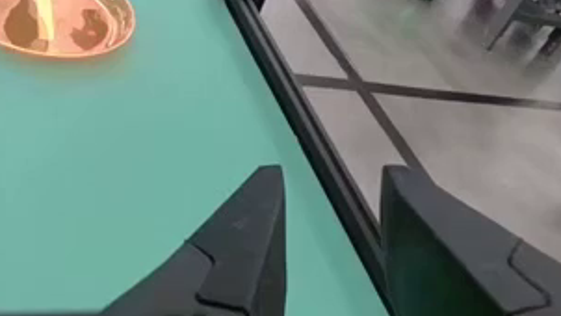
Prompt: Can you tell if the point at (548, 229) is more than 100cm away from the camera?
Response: Yes

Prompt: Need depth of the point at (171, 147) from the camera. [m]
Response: 0.456

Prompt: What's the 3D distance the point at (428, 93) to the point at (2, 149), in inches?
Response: 99.0

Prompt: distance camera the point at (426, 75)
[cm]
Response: 288.7

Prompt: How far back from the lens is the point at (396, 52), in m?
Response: 2.929

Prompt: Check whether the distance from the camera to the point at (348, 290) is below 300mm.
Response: No

